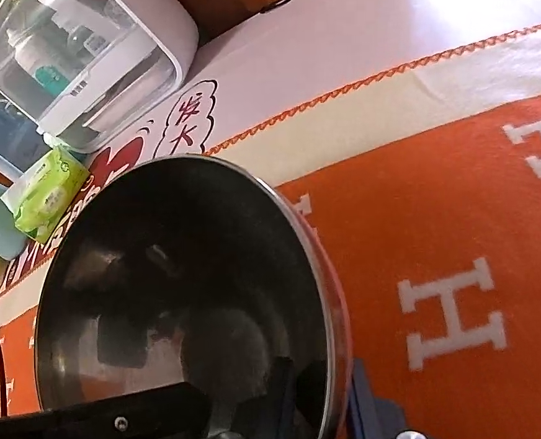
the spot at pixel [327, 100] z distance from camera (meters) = 0.288
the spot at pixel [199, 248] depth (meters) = 0.148
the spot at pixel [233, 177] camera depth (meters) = 0.118
